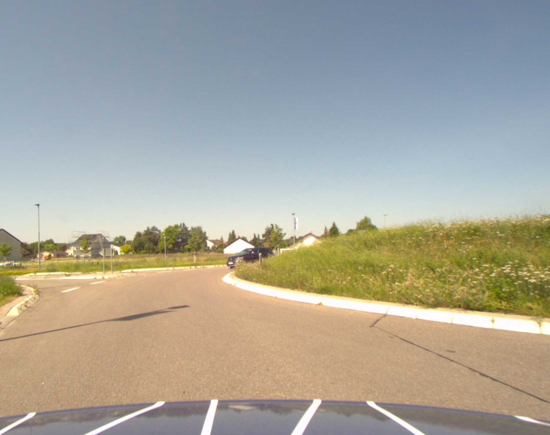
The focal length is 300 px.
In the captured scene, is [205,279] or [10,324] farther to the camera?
[205,279]

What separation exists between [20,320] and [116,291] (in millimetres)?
4867

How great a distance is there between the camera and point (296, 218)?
41891mm

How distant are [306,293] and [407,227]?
733cm

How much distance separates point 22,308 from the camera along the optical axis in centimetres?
695

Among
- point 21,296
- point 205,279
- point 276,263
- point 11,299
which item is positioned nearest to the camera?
point 11,299

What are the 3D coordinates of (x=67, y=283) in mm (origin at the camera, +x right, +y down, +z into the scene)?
(-11360, 3554, 14550)

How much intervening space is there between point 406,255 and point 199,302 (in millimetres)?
6394

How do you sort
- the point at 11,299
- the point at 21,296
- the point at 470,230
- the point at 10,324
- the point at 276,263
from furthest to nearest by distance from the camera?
the point at 276,263 > the point at 470,230 > the point at 21,296 > the point at 11,299 > the point at 10,324

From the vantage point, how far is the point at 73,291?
11.2m

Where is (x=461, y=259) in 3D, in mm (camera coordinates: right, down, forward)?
(4408, 1068, 8448)

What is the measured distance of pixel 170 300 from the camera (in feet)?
28.7

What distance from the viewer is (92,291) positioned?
11286mm

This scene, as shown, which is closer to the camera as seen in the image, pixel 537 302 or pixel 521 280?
pixel 537 302

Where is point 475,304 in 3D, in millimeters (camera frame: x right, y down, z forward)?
(3651, 1669, 6468)

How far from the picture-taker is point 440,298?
674 cm

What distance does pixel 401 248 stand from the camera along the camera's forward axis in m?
11.9

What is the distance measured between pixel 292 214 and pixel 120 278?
2811 centimetres

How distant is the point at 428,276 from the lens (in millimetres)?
7734

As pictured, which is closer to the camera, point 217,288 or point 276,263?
point 217,288

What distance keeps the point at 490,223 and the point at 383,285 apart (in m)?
5.49

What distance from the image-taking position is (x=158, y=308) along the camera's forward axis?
25.3ft

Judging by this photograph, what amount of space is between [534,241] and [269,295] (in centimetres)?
702
